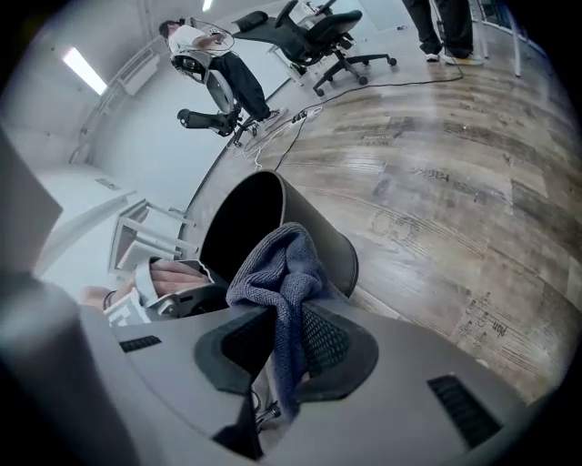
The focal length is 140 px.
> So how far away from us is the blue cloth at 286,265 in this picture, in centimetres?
I'd say 10.6 centimetres.
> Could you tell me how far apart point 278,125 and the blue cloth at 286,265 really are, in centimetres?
The distance is about 145.1 centimetres.
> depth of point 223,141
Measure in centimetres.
282.3 centimetres from the camera.
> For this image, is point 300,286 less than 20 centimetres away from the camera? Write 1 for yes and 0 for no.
1
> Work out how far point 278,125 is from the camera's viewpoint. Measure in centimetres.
It's roughly 111.4 centimetres from the lens.
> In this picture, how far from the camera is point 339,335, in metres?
The depth is 0.059 metres.
